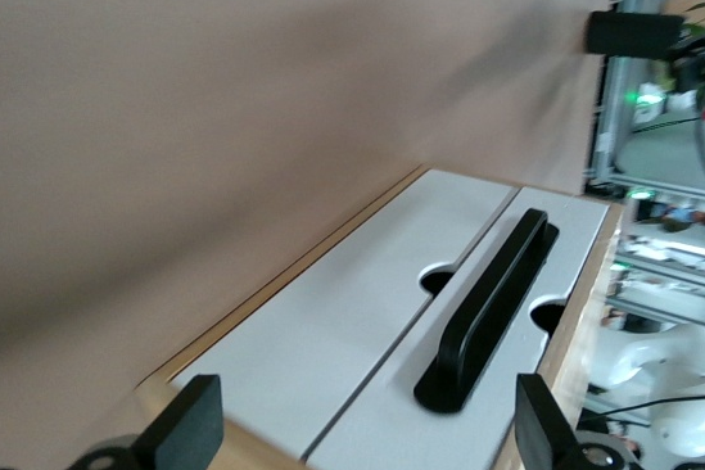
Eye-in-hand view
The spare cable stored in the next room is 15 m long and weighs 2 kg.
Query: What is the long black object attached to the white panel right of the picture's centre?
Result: It is a handle.
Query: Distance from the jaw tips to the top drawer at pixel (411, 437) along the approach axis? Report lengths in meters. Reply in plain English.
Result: Still 0.086 metres.
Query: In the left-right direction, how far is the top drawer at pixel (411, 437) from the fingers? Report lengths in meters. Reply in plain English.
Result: For the top drawer at pixel (411, 437): 0.015 metres right.
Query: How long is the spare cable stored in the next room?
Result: The spare cable is 15 m long.
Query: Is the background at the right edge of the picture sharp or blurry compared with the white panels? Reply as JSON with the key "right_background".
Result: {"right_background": "blurry"}
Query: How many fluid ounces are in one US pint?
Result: 16 fluid ounces
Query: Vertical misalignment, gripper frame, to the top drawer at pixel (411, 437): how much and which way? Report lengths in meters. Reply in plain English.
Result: Should be 0.070 metres down.
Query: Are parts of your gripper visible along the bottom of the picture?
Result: Yes, two dark gripper fingers can be seen along the bottom.
